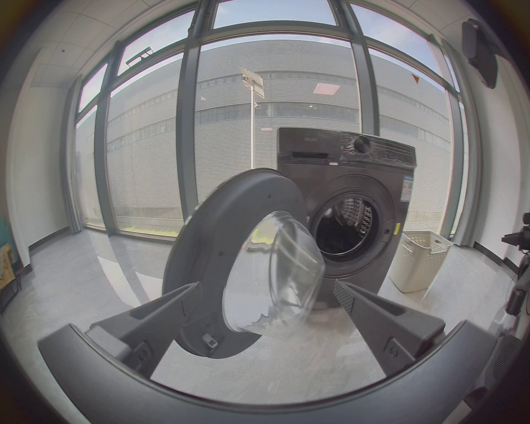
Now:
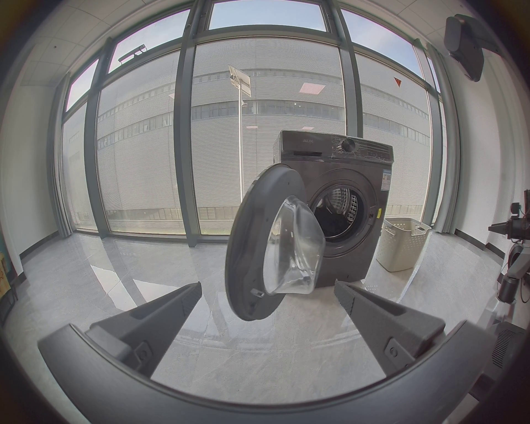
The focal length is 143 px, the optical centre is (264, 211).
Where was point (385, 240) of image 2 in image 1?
[401, 257]
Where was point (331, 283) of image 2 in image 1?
[335, 303]
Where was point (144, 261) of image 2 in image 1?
[148, 259]
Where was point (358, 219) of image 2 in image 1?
[372, 234]
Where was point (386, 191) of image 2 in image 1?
[406, 202]
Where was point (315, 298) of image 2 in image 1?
[313, 323]
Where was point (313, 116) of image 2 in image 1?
[327, 117]
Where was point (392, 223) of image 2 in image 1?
[411, 237]
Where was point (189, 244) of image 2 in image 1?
hidden
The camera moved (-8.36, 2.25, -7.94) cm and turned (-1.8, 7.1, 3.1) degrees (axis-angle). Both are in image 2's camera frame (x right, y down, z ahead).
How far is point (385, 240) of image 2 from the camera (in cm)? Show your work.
In image 1: (401, 257)
Lens distortion: too large to triangulate
Estimated depth ~ 85.8 cm
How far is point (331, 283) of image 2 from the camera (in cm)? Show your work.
In image 1: (335, 303)
Lens distortion: too large to triangulate
Estimated depth ~ 76.1 cm
